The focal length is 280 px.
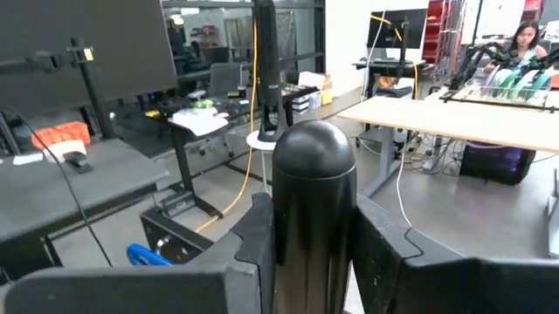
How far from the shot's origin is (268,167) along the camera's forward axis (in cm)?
308.4

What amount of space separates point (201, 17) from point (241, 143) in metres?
1.631

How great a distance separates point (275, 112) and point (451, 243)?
1472mm

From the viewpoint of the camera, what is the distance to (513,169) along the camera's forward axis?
7.892 ft

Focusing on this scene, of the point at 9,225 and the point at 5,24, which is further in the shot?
the point at 5,24

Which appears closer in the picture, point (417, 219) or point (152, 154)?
point (417, 219)

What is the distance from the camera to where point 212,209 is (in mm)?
2312

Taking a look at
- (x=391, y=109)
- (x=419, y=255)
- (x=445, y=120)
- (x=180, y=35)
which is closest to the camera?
(x=419, y=255)

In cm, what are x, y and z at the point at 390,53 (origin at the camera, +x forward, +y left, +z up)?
(278.3, -104.7, 103.1)

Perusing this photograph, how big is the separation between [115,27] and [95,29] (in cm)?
17.4

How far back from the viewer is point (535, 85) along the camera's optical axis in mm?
2041

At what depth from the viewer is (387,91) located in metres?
3.437

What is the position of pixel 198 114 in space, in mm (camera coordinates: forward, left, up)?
(2138, 652, 327)

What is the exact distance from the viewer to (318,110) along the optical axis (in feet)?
15.309

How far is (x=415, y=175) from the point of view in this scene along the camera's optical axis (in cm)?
272.5

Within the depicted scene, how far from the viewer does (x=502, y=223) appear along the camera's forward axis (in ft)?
6.589

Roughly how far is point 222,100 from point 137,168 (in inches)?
66.67
